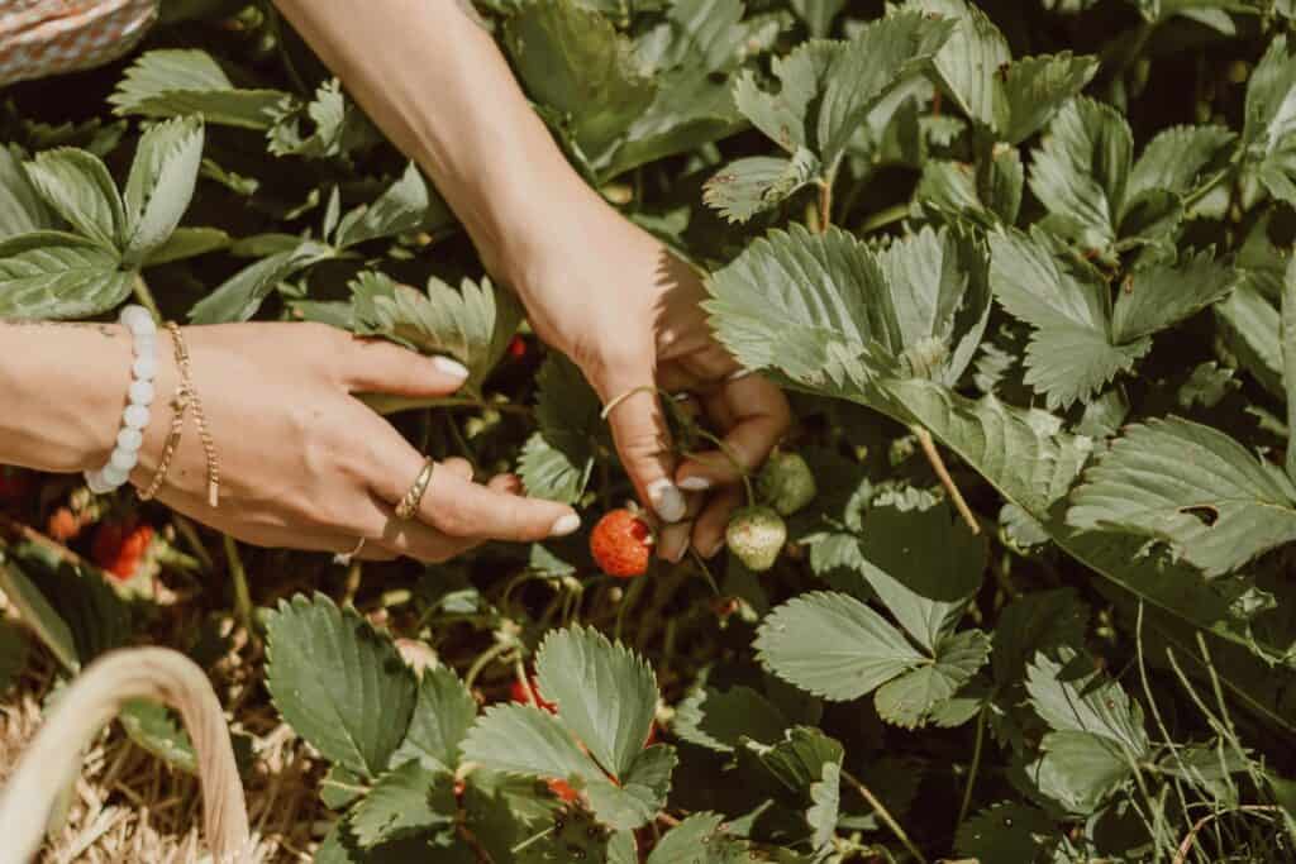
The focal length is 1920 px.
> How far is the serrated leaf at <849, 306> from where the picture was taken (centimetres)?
The serrated leaf at <849, 306> sits about 61.8 cm away.
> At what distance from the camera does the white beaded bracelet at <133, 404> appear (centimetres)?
It's 63.9 cm away.
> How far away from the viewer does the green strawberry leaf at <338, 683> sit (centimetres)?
Approximately 67.4 cm.
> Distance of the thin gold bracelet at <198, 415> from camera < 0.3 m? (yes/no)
No.
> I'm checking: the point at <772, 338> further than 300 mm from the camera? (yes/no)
Yes.
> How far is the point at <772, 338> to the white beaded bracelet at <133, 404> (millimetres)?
Straight line: 215 mm.
